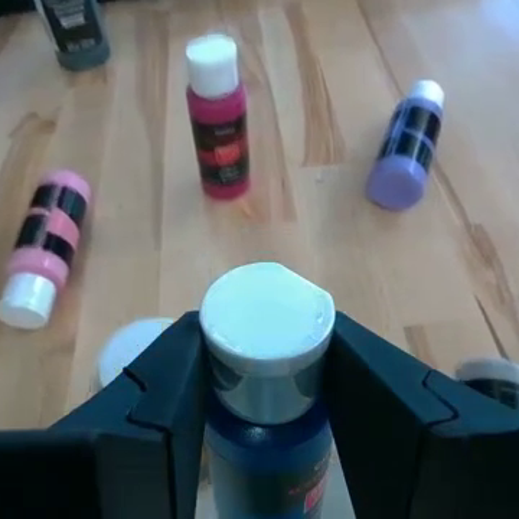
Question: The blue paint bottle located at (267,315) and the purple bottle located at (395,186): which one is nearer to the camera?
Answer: The blue paint bottle.

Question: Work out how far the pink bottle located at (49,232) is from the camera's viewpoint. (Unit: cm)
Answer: 26.8 cm.

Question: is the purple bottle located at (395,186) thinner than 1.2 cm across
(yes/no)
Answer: No.

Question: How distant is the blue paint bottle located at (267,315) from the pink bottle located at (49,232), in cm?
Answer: 20.7 cm.

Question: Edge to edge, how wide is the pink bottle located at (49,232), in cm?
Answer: 3.1 cm.

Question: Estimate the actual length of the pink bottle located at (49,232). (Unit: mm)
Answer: 101 mm.

